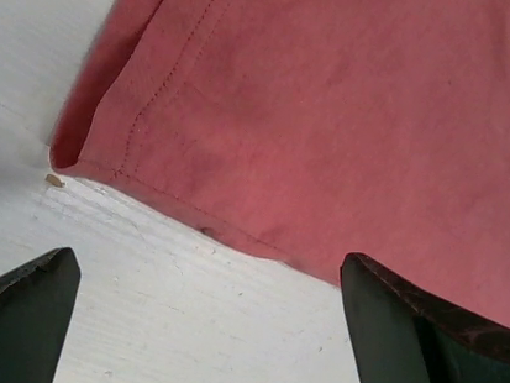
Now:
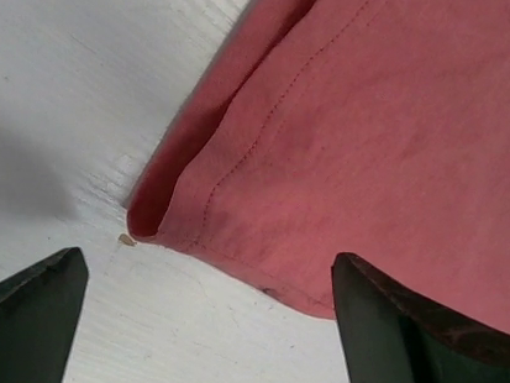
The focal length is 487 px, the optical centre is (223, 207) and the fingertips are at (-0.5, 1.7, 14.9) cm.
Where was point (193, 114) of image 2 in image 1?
[108, 42]
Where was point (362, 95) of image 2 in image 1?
[280, 21]
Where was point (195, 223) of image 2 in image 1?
[117, 152]
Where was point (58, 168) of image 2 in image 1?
out of view
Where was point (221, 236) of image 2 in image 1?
[148, 169]
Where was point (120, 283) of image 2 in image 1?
[52, 229]
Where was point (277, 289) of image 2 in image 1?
[215, 228]
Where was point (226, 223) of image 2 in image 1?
[152, 154]
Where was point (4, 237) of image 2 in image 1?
out of view
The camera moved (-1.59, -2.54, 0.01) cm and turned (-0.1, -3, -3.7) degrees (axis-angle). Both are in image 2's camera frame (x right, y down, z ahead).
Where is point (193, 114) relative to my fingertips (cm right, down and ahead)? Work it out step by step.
Match in image 1: (108, 42)
Lens distortion: small
Corrected for the turn = (108, 42) rotated by (0.1, 3, 3.7) degrees = (145, 37)
Disparity in y = 37 - 114 = -77 px
Pixels from centre = 37 - 207 = -170 px
Depth = (focal length × move down - pixels from centre × move ahead) / disparity = (487 × (-2.54) - (-170) × 0.01) / (-77) = (-1236.98 - (-1.7)) / (-77) = -1235.28 / (-77) = 16.0 cm
Right of the camera = (x - centre x) × depth / focal length = (193 - 223) × 16.0 / 487 = -1.0 cm
Down from the camera = (y - centre y) × depth / focal length = (114 - 207) × 16.0 / 487 = -3.1 cm
From the fingertips = (right, down, depth) - fingertips = (-1.0, -3.1, 16.0) - (-0.5, 1.7, 14.9) = (-0.5, -4.8, 1.1) cm
Between the fingers? no
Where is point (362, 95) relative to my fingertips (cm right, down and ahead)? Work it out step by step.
Match in image 1: (280, 21)
Lens distortion: small
Corrected for the turn = (280, 21) rotated by (0.1, 3, 3.7) degrees = (318, 23)
Disparity in y = 23 - 95 = -72 px
Pixels from centre = 23 - 207 = -184 px
Depth = (focal length × move down - pixels from centre × move ahead) / disparity = (487 × (-2.54) - (-184) × 0.01) / (-72) = (-1236.98 - (-1.84)) / (-72) = -1235.14 / (-72) = 17.2 cm
Right of the camera = (x - centre x) × depth / focal length = (362 - 223) × 17.2 / 487 = 4.9 cm
Down from the camera = (y - centre y) × depth / focal length = (95 - 207) × 17.2 / 487 = -4.0 cm
From the fingertips = (right, down, depth) - fingertips = (4.9, -4.0, 17.2) - (-0.5, 1.7, 14.9) = (5.4, -5.7, 2.3) cm
Between the fingers? no
